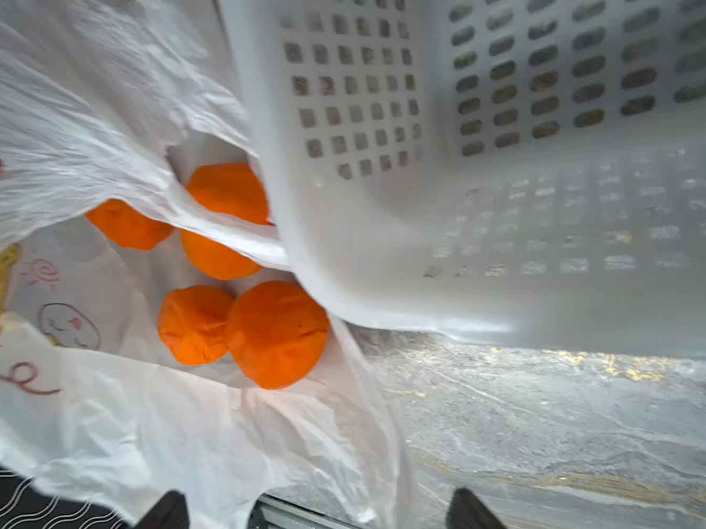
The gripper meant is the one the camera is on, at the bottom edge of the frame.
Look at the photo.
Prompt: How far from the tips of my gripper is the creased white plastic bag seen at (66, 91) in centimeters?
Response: approx. 21.5 centimetres

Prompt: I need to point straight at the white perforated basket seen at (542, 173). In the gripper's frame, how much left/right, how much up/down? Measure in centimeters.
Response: 10.5 centimetres to the right, then 6.7 centimetres up

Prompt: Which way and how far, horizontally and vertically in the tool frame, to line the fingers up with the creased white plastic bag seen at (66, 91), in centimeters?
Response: 12.8 centimetres to the left, then 10.0 centimetres up

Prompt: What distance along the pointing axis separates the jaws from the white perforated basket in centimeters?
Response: approx. 11.9 centimetres

